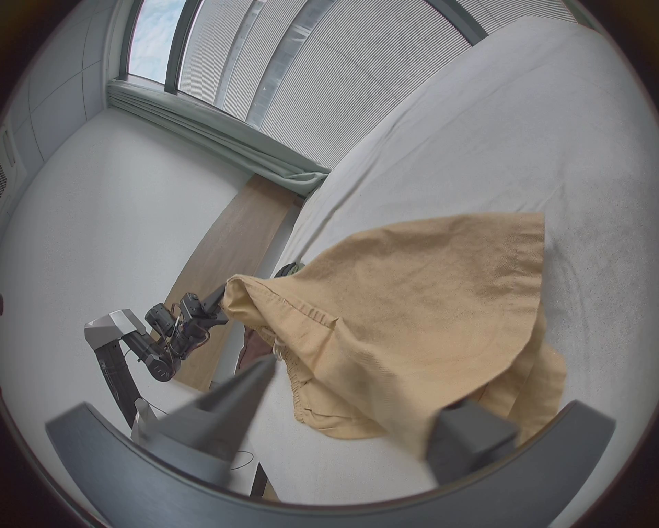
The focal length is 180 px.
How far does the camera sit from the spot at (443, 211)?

209 mm.

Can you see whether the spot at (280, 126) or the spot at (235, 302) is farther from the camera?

The spot at (280, 126).

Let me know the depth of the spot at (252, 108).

925 mm.

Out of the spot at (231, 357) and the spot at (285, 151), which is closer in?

The spot at (231, 357).

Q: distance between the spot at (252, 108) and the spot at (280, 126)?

257 mm.

